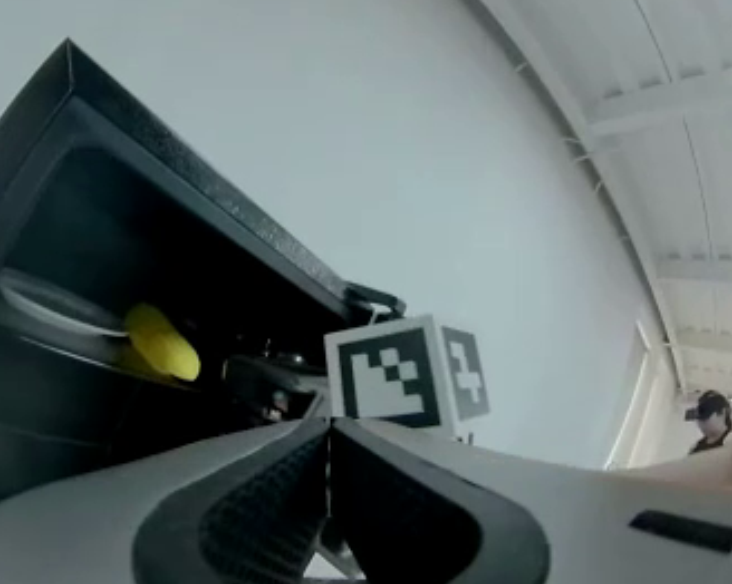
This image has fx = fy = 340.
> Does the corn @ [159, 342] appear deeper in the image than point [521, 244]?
No
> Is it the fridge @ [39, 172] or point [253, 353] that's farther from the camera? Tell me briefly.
Point [253, 353] is farther.
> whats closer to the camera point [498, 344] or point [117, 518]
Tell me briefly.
That would be point [117, 518].
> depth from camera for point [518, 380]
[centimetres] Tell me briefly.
Somewhere near 168.9 cm.
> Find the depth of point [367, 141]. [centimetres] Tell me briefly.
Looks like 107.4 cm.
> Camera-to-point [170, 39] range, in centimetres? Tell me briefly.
About 68.1 cm from the camera.
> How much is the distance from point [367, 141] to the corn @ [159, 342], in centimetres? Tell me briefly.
Estimated: 96.8 cm.
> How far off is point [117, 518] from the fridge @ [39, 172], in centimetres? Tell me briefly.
The distance is about 15.9 cm.
